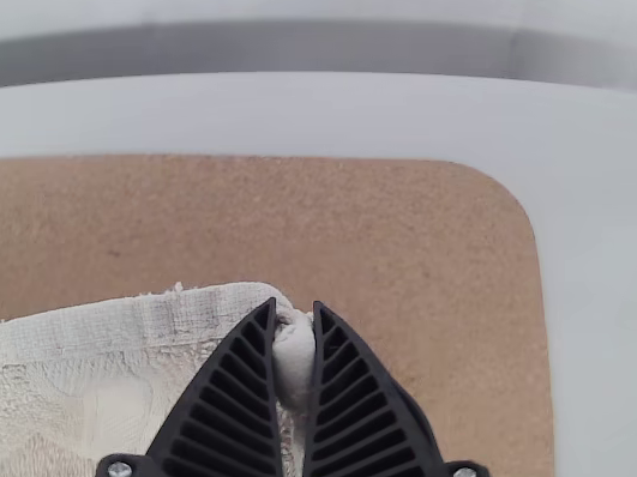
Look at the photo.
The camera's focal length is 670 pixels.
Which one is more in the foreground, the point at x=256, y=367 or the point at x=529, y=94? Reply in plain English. Weighing the point at x=256, y=367 against the point at x=529, y=94 for camera distance, the nearer is the point at x=256, y=367.
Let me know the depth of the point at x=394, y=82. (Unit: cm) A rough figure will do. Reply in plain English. The point at x=394, y=82 lies at roughly 32 centimetres from the camera.
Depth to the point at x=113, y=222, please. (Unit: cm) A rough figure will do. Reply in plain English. From the lens, the point at x=113, y=222 is about 28 centimetres away.
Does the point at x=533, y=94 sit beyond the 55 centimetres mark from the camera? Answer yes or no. no
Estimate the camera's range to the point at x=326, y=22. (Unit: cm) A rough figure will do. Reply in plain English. The depth of the point at x=326, y=22 is 61 centimetres.
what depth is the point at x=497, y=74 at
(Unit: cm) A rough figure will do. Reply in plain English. The camera is separated from the point at x=497, y=74 by 67 centimetres.
